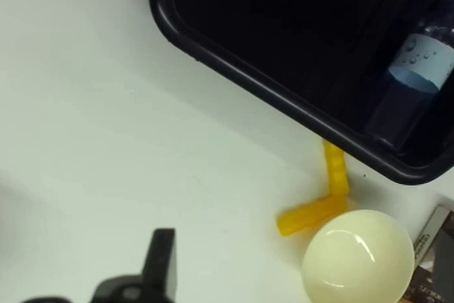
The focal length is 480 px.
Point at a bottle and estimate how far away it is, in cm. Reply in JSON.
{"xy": [425, 62], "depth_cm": 30.7}
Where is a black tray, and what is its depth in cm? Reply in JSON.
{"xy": [294, 16], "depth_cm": 32.4}
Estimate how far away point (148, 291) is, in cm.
11.9
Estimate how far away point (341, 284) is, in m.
0.355
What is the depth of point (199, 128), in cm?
32.9
